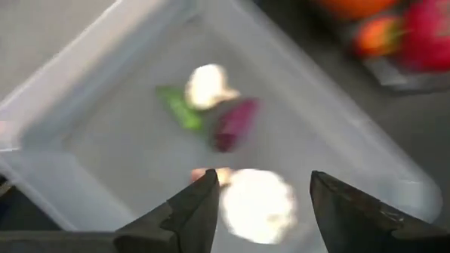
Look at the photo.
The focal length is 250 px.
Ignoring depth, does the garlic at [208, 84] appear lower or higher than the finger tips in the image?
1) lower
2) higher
2
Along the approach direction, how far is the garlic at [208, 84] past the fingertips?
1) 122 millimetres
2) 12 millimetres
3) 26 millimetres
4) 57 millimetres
1
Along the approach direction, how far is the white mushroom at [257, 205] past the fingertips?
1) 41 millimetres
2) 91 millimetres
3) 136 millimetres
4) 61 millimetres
4
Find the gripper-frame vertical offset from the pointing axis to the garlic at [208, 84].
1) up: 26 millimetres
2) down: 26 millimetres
1
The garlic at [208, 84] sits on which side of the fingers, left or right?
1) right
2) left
2
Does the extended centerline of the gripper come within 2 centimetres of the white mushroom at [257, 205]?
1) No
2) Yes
1
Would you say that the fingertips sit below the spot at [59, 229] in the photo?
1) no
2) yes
1
